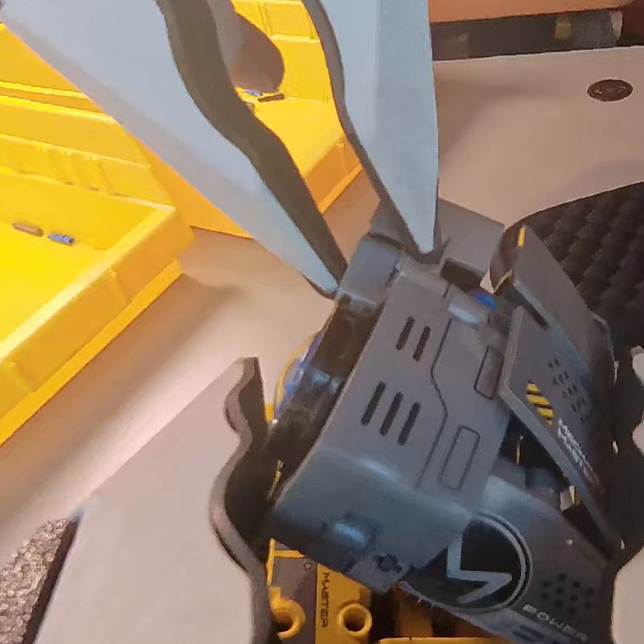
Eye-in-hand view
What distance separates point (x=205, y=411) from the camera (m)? 0.12
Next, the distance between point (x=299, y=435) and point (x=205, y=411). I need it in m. 0.02
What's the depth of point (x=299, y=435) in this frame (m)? 0.11
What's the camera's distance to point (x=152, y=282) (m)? 0.47
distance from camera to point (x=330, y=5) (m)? 0.11
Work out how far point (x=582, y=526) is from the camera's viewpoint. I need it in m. 0.10
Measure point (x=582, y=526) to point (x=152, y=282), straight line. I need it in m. 0.40
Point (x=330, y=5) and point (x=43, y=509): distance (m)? 0.33
